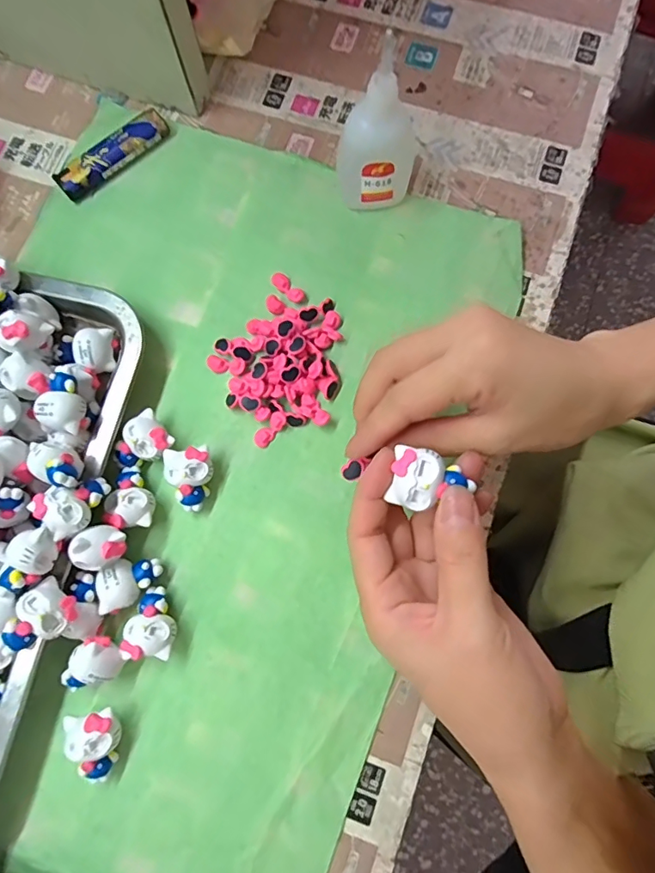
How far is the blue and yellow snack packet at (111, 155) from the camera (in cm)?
31.9
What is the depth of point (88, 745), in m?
0.237
